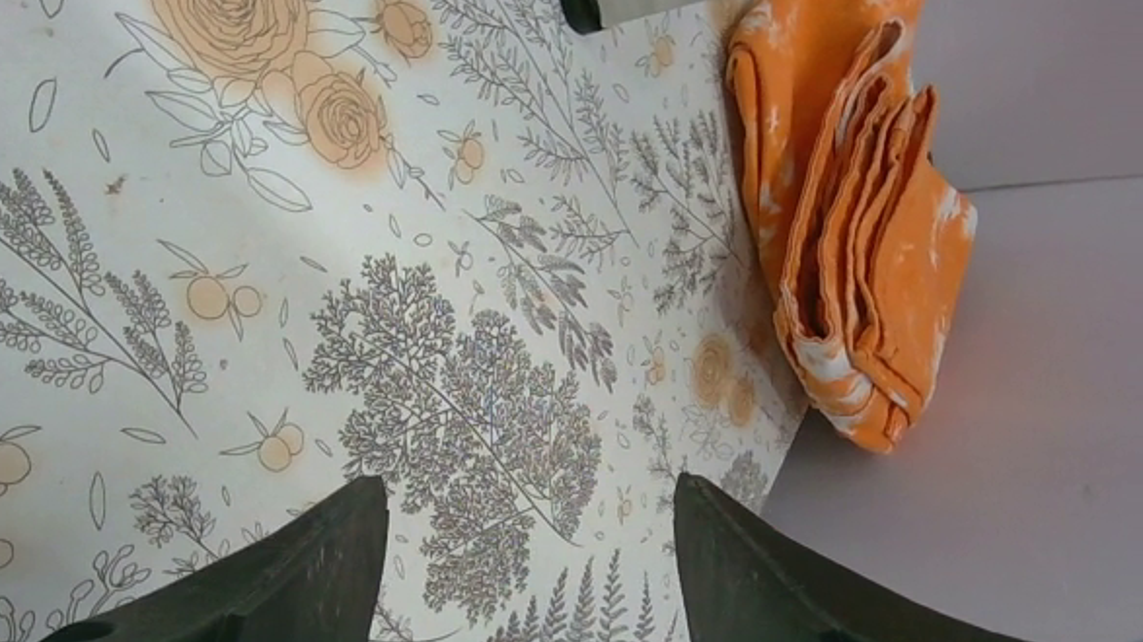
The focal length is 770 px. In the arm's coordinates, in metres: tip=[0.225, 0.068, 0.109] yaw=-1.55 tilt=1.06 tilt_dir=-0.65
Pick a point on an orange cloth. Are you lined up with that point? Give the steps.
Orange cloth: at (861, 230)
Spot straight below the gripper: (269, 433)
Offset right in the image: about 0.294 m
Offset up in the image: about 0.073 m
Image right, in the arm's axes = (cos(yaw), sin(yaw)) = (cos(-1.55), sin(-1.55)) = (0.021, -1.000)
Image up, in the arm's axes = (-sin(yaw), cos(yaw)) = (1.000, 0.021)
Move = offset right * image right + offset up * image up = 0.294 * (0.021, -1.000) + 0.073 * (1.000, 0.021) = (0.079, -0.292) m
Goal = tip + move = (0.225, 0.068) + (0.079, -0.292) = (0.304, -0.224) m
Length of the move = sqrt(0.079^2 + (-0.292)^2) = 0.302 m
Lined up (within 0.02 m)? 0.302 >= 0.02, so no
